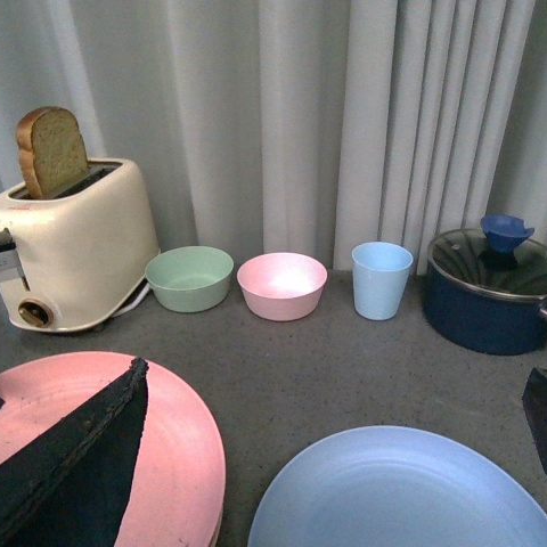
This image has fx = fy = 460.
**In the wrist camera image, what side-to-side and up-down translation aligns the tool tip with the blue plate at column 409, row 491? Measure in inches. No need to be exact.**
Right 3 in, down 10 in

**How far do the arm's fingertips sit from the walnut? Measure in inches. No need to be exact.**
Walnut not visible

**How far is it from the fingertips to the blue cup? Measure in inches. No need to be exact.**
Around 18 in

**Where in the image do you see a lidded pot, and how far from the camera (in inches)?**
column 497, row 299, 19 in

